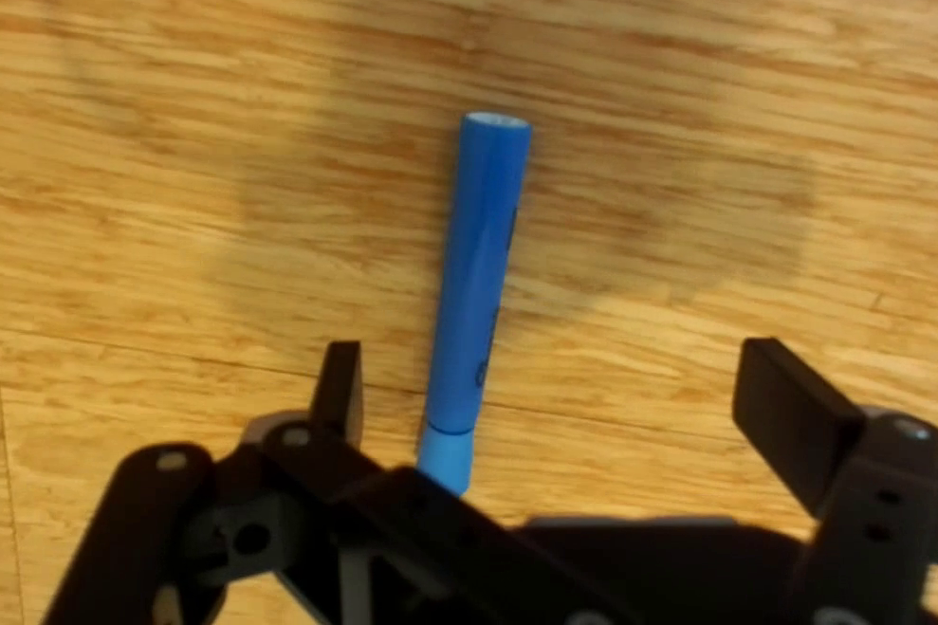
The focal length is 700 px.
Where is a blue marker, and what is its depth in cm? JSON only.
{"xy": [495, 135], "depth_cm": 16.5}
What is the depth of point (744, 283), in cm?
20.1
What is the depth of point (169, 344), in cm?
21.5
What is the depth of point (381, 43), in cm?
17.5
